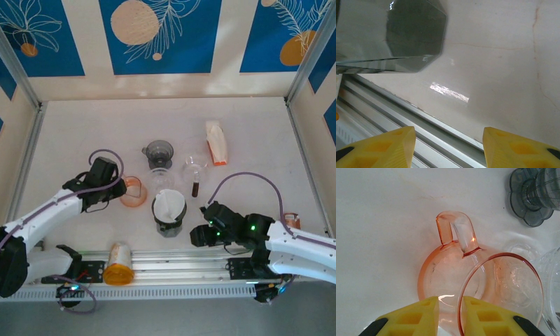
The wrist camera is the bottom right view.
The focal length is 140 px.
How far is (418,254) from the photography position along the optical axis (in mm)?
159

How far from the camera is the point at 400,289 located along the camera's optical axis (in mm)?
152

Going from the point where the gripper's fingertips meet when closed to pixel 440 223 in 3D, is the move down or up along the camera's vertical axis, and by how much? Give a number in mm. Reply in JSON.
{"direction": "up", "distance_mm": 67}

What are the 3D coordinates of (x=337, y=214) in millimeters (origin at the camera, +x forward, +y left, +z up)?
(132, 108, 36)

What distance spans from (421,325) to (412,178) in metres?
0.155

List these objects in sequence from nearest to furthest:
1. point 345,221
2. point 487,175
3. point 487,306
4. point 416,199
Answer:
point 487,306 < point 345,221 < point 416,199 < point 487,175

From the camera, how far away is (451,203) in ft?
0.569

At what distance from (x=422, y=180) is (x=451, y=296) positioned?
0.143m

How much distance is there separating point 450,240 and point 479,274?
0.212 ft

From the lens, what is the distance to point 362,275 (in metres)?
0.139

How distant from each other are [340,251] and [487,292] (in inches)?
6.98

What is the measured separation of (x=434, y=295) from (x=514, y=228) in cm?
15.5

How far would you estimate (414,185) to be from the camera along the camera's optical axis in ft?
0.517

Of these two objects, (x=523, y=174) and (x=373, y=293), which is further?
(x=523, y=174)

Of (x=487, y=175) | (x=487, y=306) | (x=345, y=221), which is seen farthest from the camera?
(x=487, y=175)

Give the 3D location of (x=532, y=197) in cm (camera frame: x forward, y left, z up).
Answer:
(19.5, -12.1, 7.8)

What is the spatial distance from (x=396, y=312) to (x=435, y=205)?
13.1cm

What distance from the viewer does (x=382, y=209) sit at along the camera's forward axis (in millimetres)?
146

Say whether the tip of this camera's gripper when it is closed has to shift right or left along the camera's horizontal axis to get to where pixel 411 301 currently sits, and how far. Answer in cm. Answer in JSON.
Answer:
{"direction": "left", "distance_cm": 4.3}

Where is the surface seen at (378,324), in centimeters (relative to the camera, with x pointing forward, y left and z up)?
(5.9, 3.0, -3.1)

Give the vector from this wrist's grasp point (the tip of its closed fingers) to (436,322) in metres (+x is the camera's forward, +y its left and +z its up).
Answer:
(-0.011, 0.009, -0.008)

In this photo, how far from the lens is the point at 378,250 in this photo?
144mm

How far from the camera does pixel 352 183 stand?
0.137 m

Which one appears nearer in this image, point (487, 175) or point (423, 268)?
point (423, 268)

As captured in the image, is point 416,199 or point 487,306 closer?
point 487,306

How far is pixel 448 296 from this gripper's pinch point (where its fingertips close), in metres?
0.077

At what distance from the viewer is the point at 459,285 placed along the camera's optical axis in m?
0.173
